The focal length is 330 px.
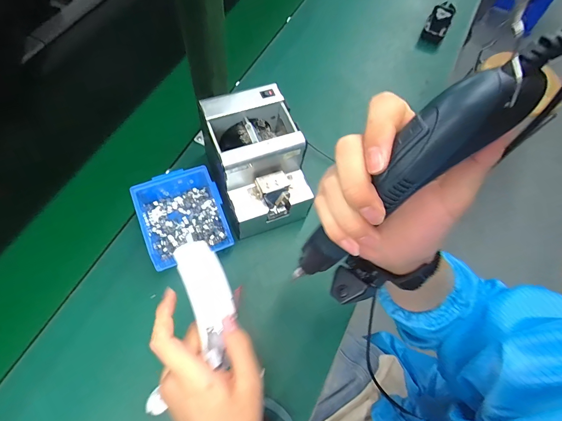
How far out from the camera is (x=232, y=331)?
30.9 cm

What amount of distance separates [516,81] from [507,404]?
0.295m

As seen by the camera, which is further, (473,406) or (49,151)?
(49,151)

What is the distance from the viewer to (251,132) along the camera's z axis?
1.574 feet

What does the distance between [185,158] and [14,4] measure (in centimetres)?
66.1

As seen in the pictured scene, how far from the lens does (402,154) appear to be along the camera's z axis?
0.638 ft

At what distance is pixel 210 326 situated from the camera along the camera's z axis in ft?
1.031

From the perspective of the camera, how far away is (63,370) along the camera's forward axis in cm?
43.2

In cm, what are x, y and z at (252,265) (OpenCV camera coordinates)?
(-4.7, 9.1, 53.7)

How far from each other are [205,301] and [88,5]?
34.94 inches

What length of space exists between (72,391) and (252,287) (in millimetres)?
284

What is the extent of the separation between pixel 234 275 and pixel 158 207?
0.566 ft

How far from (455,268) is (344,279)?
158 millimetres

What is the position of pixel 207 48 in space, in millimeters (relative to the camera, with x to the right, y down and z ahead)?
(-101, -221, 441)

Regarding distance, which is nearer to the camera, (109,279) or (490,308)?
(490,308)

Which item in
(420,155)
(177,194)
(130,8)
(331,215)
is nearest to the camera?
(420,155)

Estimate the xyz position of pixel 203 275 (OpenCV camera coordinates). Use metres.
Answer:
(-0.079, 0.067, 0.329)

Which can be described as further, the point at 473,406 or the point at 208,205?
the point at 208,205

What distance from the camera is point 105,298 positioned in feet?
1.576

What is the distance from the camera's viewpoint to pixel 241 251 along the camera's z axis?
0.535m

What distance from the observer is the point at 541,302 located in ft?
1.171

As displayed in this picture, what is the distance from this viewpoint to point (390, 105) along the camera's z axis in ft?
0.675

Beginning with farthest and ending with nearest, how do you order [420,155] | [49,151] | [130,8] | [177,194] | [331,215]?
1. [49,151]
2. [130,8]
3. [177,194]
4. [331,215]
5. [420,155]
